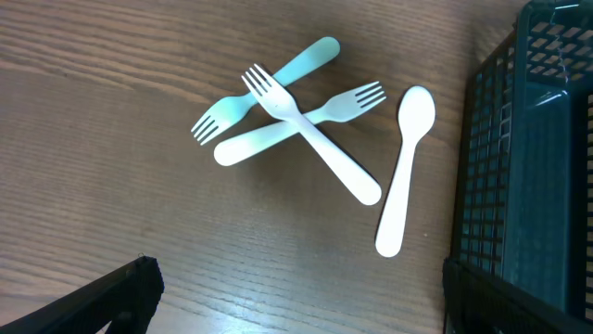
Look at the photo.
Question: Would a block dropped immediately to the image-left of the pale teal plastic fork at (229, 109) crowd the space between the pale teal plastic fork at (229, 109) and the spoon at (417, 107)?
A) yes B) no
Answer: B

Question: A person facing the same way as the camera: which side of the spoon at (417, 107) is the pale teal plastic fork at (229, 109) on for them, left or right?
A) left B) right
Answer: A

